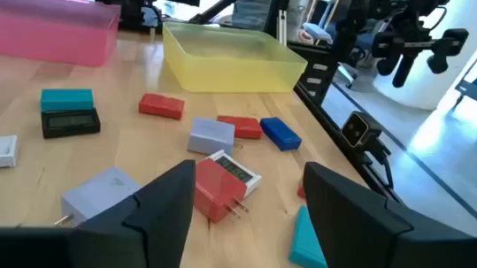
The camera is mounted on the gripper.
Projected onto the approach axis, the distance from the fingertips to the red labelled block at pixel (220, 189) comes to 14.9 cm.
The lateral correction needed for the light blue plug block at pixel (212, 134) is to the left.
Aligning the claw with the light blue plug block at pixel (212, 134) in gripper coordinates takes 2.3 cm to the left and 8.2 cm down.
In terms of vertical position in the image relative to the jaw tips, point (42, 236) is further down.
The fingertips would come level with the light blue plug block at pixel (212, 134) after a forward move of 24.0 cm.
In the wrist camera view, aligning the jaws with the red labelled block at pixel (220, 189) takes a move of 1.2 cm to the left and 10.5 cm down.
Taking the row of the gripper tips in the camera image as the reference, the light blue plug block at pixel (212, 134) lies above it.
